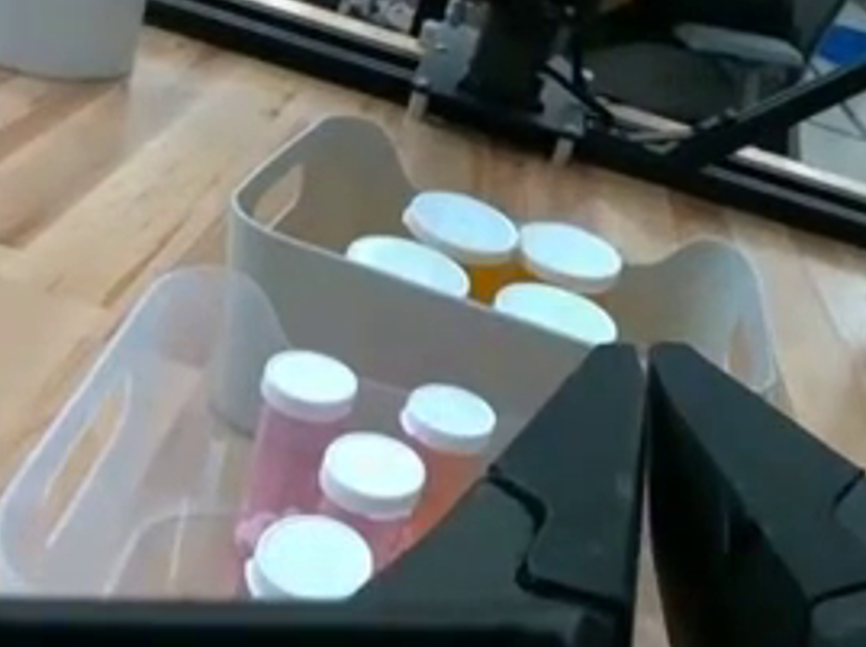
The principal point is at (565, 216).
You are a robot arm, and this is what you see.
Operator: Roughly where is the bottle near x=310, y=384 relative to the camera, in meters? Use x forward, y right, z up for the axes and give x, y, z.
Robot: (0.309, -0.075, -0.050)
